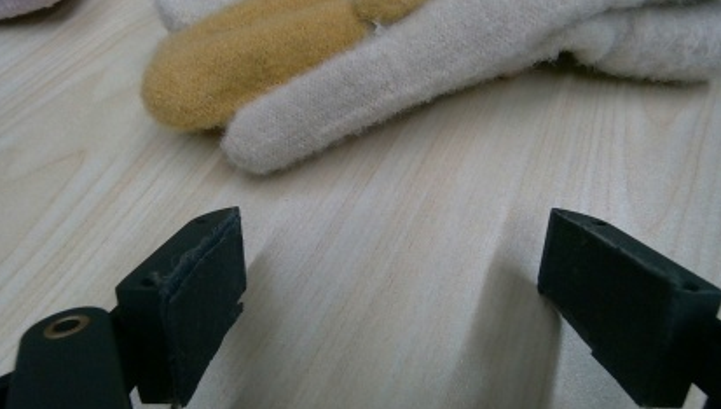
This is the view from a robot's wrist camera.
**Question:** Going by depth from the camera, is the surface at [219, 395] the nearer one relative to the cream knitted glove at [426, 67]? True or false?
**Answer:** true

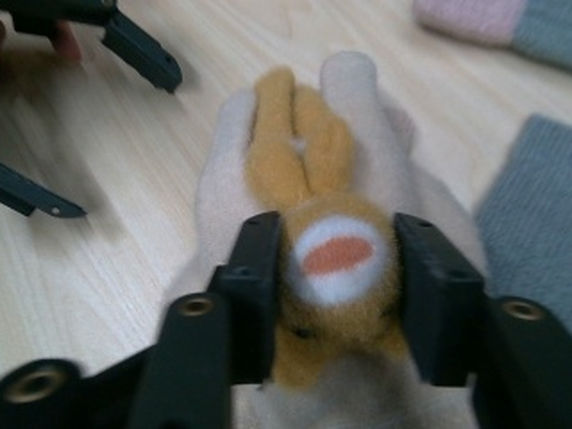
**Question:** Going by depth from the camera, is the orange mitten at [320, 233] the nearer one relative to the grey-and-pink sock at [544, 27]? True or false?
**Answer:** true

